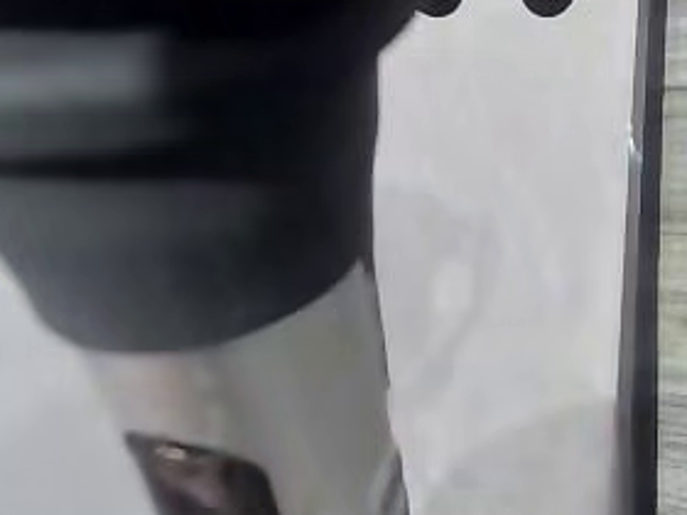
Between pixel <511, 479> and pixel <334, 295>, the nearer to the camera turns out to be pixel <334, 295>.
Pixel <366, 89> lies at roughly 7 centimeters from the camera.
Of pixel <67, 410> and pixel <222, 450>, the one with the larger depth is pixel <67, 410>.
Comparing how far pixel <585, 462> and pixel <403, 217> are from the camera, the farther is pixel <585, 462>.
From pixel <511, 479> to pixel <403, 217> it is 21 centimeters.
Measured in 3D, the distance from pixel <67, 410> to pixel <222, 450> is 21 centimeters.
